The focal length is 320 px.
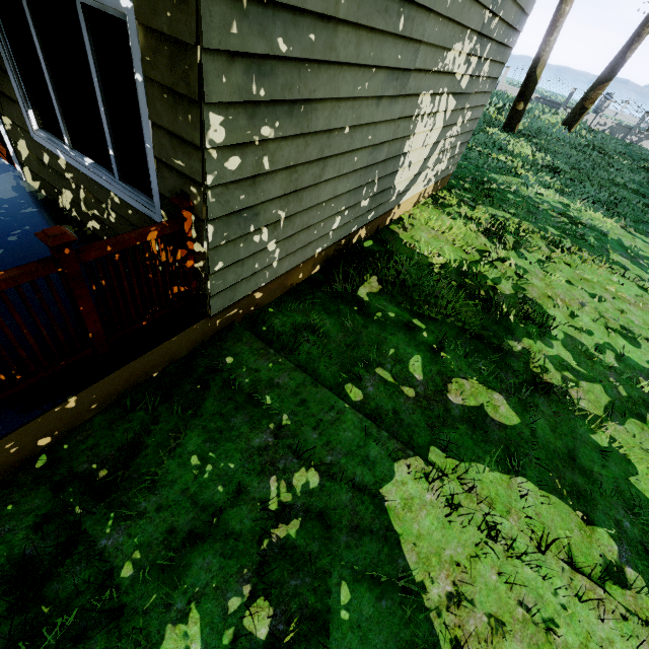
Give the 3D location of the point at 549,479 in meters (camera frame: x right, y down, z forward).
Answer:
(2.15, 1.48, 3.11)

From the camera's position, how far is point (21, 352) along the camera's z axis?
201 centimetres

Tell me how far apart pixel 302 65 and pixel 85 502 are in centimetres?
342

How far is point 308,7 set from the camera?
2119 millimetres

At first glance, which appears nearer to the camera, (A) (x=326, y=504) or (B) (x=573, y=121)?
(A) (x=326, y=504)

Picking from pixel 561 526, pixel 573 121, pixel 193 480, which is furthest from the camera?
pixel 573 121

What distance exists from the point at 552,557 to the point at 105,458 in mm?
3443

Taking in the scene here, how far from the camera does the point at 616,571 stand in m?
2.53

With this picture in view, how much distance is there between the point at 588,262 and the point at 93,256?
8500mm

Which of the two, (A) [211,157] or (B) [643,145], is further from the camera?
(B) [643,145]

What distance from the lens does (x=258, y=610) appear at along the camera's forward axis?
78.7 inches

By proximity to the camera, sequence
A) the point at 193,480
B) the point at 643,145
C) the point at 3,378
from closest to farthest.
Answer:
the point at 3,378 < the point at 193,480 < the point at 643,145

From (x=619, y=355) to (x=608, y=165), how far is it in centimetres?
1725

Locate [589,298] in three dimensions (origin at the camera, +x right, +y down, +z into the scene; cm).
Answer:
(485, -47, 593)

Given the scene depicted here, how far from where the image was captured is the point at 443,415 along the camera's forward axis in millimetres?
3365

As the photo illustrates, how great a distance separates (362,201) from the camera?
15.1ft

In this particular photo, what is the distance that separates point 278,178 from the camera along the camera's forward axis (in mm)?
2822

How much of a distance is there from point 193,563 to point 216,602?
27 centimetres

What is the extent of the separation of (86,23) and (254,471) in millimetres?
3322

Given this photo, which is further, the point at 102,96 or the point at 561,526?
the point at 561,526

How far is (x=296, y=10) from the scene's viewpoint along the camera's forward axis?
2074mm

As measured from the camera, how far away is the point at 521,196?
9.56 metres

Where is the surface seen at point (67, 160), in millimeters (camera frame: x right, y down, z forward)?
(-2469, -1573, 3117)
